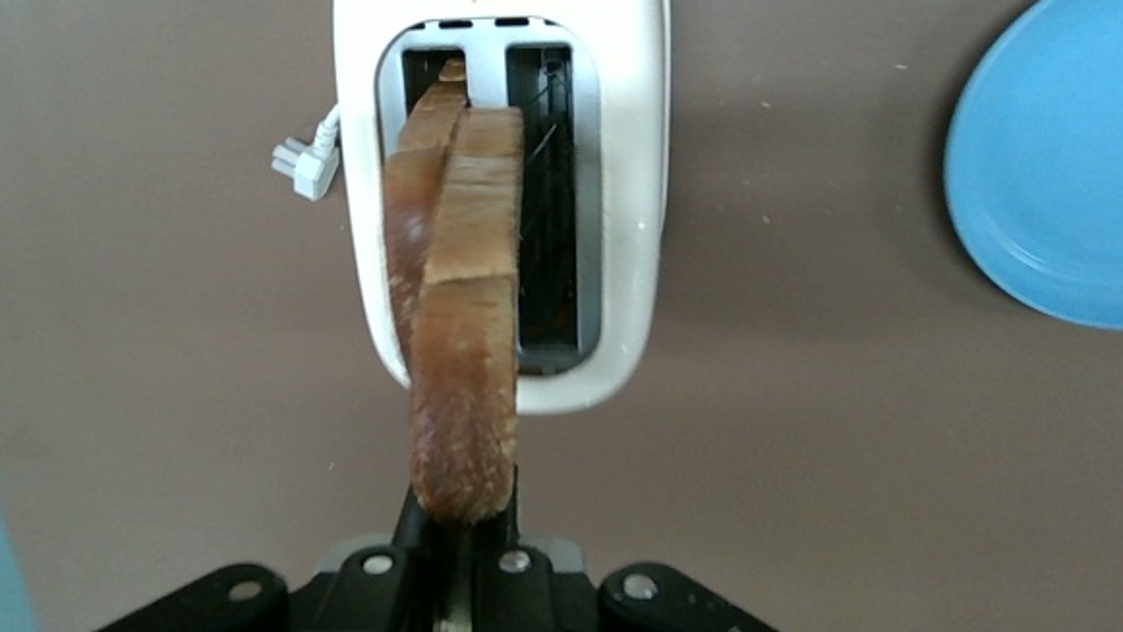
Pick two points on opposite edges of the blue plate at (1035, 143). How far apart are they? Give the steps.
Real size ~ 16.4 cm
Edge pixels: (1034, 6), (1034, 308)
Size in pixels = 308 - 6 = 302 px
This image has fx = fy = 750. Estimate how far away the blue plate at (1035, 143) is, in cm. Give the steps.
Depth = focal length * real size / size in pixels = 750 * 16.4 / 302 = 40.7 cm
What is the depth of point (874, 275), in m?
0.444
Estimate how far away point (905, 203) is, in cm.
42.7
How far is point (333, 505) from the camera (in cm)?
58.1
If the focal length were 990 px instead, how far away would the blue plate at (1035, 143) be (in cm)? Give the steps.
Depth = focal length * real size / size in pixels = 990 * 16.4 / 302 = 53.8 cm
